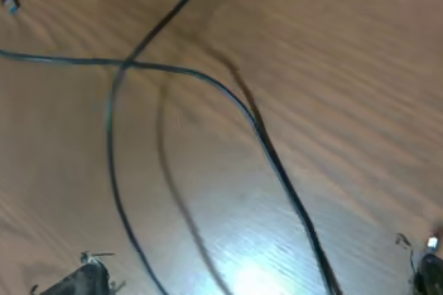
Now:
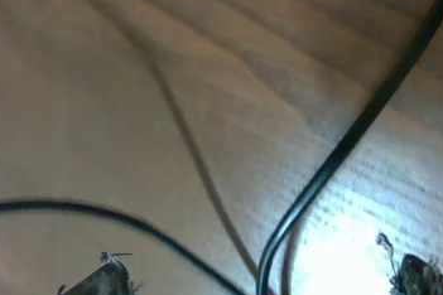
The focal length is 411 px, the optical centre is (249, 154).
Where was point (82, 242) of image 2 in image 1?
[57, 182]
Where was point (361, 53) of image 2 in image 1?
[204, 88]
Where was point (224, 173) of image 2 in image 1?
[143, 138]
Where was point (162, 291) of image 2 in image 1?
[100, 206]
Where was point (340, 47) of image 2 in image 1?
[196, 85]
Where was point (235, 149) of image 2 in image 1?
[150, 127]
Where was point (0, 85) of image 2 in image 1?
[26, 92]
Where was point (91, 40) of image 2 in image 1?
[88, 73]
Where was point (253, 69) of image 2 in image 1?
[162, 92]
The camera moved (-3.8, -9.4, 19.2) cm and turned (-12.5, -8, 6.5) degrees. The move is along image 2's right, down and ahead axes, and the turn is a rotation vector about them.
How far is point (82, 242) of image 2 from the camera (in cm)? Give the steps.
Match in image 1: (57, 182)
Lens distortion: small
Without the rotation = (57, 182) rotated by (12.5, 8, -6.5) degrees = (122, 110)
Parallax in y = 110 − 242 = -132 px
Pixels from centre = 110 − 154 = -44 px
Depth = (focal length × move down − pixels from centre × move ahead) / parallax = (411 × (-9.4) − (-44) × 19.2) / (-132) = (-3863.4 − (-844.8)) / (-132) = -3018.6 / (-132) = 22.9 cm
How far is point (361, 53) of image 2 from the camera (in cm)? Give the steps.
Match in image 1: (204, 88)
Lens distortion: small
Without the rotation = (204, 88) rotated by (12.5, 8, -6.5) degrees = (248, -5)
Parallax in x = 248 − 361 = -113 px
Pixels from centre = 248 − 249 = -1 px
Depth = (focal length × move right − pixels from centre × move ahead) / parallax = (411 × (-3.8) − (-1) × 19.2) / (-113) = (-1561.8 − (-19.2)) / (-113) = -1542.6 / (-113) = 13.7 cm
